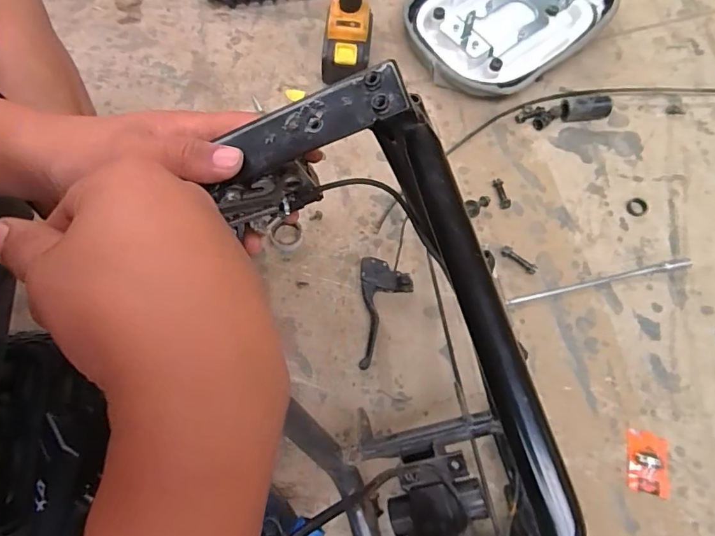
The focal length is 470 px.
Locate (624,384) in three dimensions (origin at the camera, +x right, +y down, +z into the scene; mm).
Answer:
(363, 158, 656)

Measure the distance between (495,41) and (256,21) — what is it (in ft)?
1.40

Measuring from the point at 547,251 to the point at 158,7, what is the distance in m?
0.79

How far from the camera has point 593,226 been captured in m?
0.74

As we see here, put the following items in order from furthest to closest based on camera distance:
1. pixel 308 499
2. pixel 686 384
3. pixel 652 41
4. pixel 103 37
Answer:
pixel 652 41 → pixel 103 37 → pixel 686 384 → pixel 308 499

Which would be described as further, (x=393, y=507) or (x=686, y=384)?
(x=686, y=384)

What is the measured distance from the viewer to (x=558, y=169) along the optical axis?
30.32 inches

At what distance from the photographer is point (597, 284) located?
0.70 m

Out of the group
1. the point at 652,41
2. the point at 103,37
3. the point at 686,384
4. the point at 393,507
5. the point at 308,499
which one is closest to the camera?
the point at 393,507

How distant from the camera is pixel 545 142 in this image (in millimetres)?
785

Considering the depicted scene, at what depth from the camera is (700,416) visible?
2.126ft

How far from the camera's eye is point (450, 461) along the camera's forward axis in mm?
479

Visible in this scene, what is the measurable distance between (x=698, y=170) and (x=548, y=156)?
242 millimetres

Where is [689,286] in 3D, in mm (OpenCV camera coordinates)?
(486, 28, 711)

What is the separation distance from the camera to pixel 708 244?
739 mm

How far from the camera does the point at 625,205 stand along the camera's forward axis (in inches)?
29.58

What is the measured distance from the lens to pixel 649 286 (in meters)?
0.70

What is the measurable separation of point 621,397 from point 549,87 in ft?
1.71

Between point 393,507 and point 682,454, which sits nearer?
point 393,507

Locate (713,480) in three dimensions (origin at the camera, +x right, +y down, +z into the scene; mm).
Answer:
(452, 271, 619)

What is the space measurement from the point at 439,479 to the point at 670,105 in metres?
0.74

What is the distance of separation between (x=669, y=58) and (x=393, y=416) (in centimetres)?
79.6

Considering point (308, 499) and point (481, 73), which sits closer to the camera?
point (308, 499)
